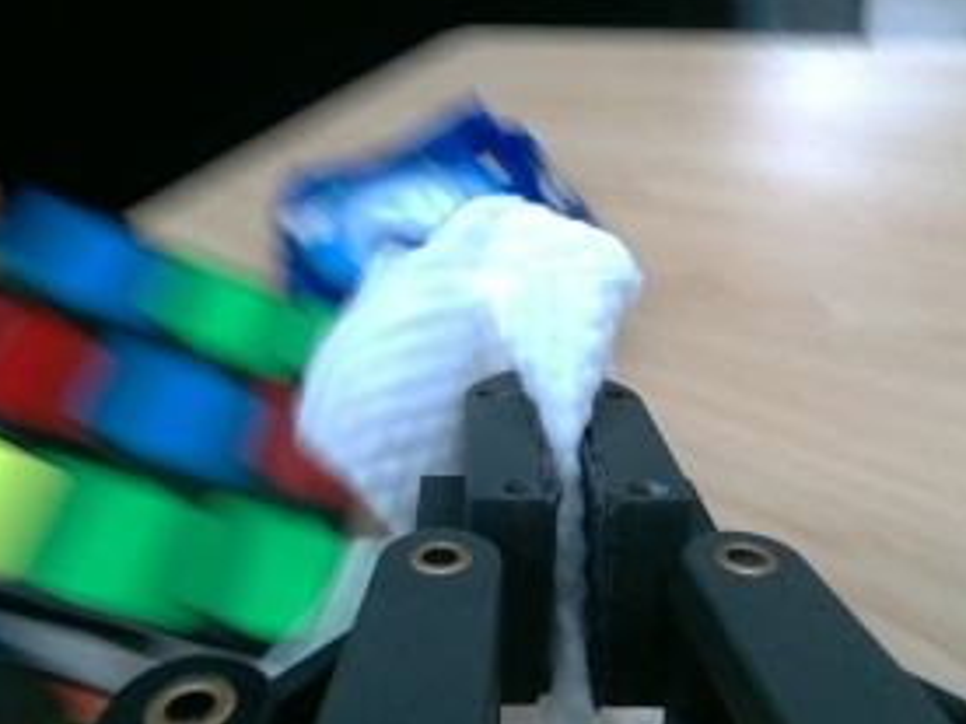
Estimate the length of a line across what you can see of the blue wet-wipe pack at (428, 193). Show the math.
Actual size ~ 12.9 cm
Edge pixels: (281, 244), (543, 155)
Size in pixels = sqrt((543 - 281)**2 + (244 - 155)**2) = 277 px
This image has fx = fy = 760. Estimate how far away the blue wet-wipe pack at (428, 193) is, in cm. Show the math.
Depth = focal length * actual size / size in pixels = 760 * 12.9 / 277 = 35.4 cm
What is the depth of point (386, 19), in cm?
122.8
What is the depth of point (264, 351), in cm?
11.7
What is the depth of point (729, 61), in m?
0.468
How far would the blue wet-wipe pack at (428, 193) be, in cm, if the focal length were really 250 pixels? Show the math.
Depth = focal length * actual size / size in pixels = 250 * 12.9 / 277 = 11.6 cm
